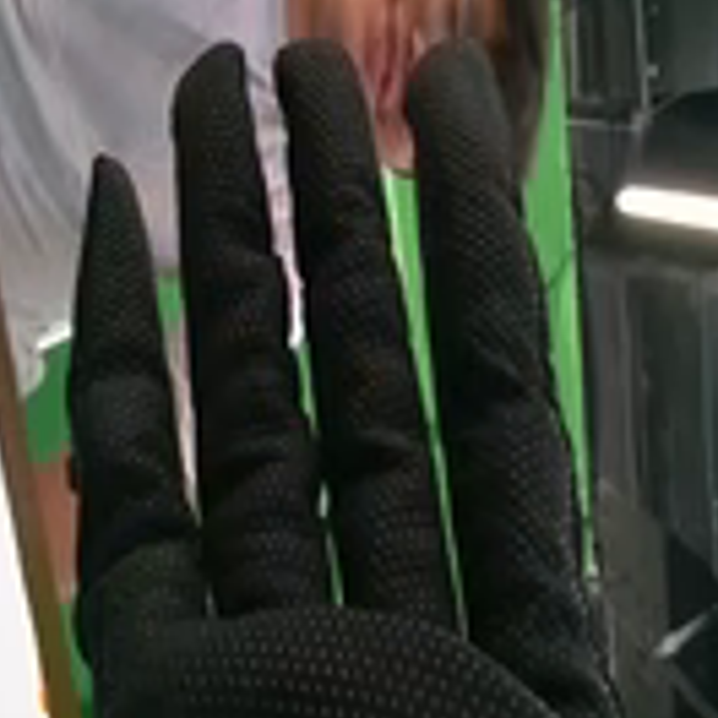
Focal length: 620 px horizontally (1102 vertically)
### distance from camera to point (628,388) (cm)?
257.8cm.

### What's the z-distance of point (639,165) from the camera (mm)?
2419mm.

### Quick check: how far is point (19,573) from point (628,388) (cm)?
255.2cm.

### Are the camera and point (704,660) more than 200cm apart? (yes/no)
Yes.

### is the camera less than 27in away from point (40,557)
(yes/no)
Yes.

